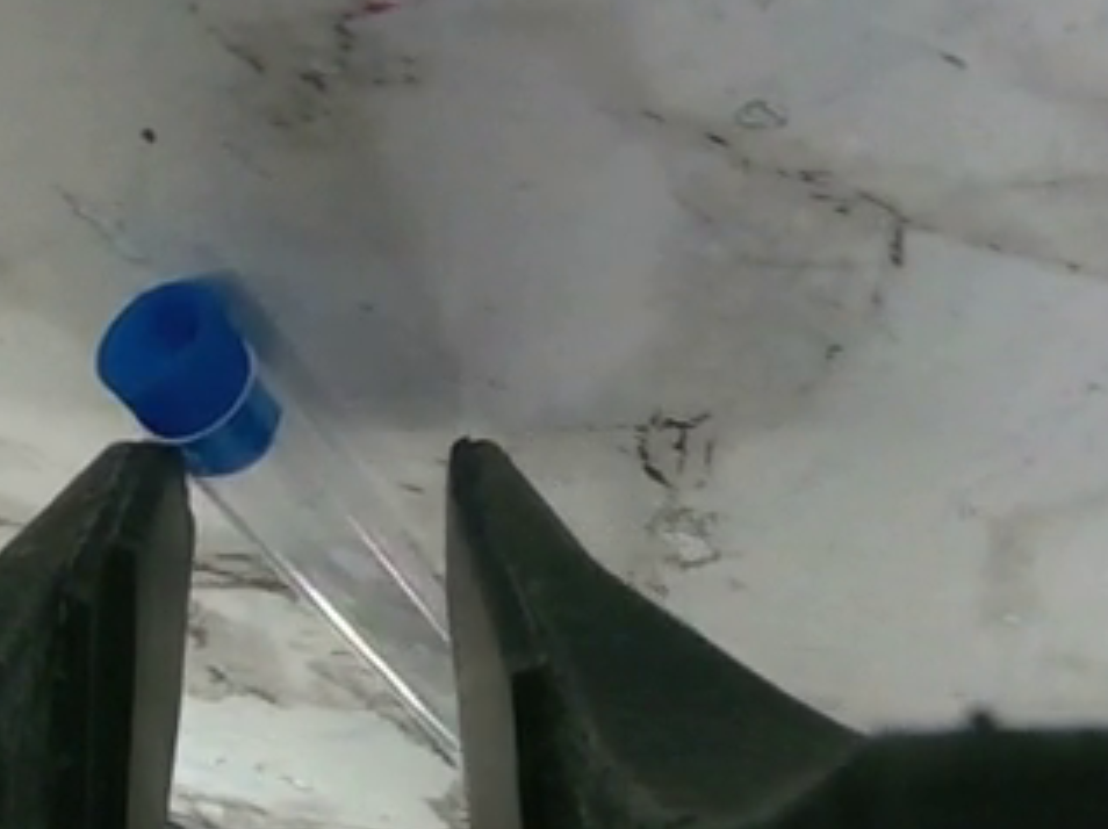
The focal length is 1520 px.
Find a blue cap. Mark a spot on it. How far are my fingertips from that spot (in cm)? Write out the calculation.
Where the fingertips would meet: pixel (314, 466), depth ≈ 14.9 cm
Blue cap: pixel (179, 367), depth ≈ 14.3 cm
Forward = object depth - fingertip depth = 14.3 - 14.9 = -0.6 cm
Right of the fingertips ≈ -1.2 cm
Down from the fingertips ≈ -1.0 cm
Total distance = √(forward² + right² + down²) = √((-0.6)² + (-1.2)² + (-1.0)²) = 1.7 cm
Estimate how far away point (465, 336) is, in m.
0.148
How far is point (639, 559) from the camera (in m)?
0.176
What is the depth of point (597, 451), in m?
0.160
